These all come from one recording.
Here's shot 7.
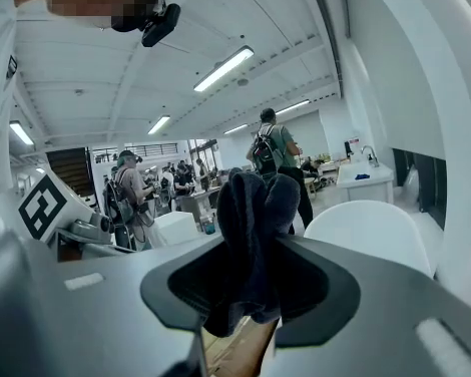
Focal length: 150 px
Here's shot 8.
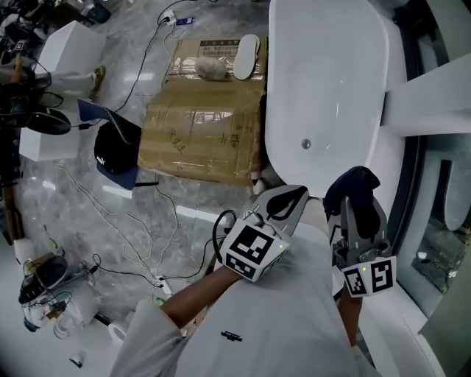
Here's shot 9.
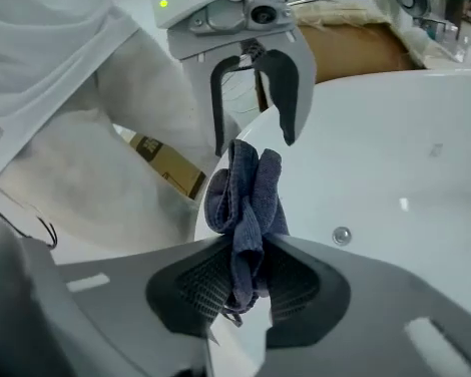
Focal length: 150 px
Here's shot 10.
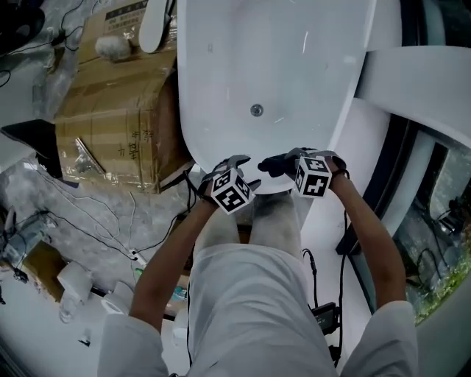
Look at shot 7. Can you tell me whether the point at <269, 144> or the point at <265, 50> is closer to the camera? Depth-wise, of the point at <269, 144> and the point at <265, 50>, the nearer is the point at <269, 144>.
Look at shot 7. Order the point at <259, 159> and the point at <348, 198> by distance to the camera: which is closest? For the point at <259, 159> versus the point at <348, 198>, closer to the camera is the point at <348, 198>.
